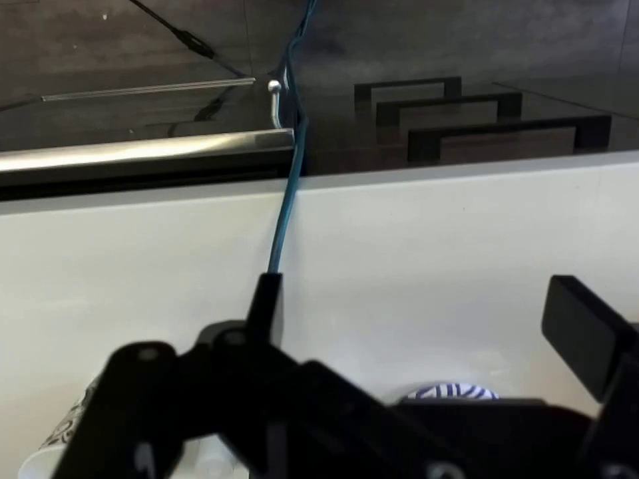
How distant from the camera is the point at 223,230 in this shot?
422 mm

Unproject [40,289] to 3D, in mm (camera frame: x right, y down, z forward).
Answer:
(-248, 45, 434)

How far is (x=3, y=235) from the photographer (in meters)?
0.413

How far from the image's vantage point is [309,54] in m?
1.277

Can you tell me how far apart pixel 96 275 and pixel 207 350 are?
1.177 feet

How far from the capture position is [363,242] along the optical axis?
43.2 cm

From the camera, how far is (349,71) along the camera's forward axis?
51.30 inches

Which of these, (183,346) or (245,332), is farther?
(183,346)

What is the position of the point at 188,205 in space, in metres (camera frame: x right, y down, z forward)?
(-0.110, -0.029, 0.412)

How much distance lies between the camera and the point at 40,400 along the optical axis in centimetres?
48.2

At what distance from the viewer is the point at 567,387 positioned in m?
0.512

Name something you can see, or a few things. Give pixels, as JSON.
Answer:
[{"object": "dark cable", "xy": [284, 219]}]

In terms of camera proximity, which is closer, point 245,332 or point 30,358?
point 245,332

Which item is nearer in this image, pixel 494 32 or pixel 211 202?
pixel 211 202

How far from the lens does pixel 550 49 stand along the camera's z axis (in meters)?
1.307

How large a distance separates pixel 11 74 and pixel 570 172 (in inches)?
51.47

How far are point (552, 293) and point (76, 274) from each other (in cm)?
39.8

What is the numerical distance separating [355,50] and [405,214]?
0.983 meters
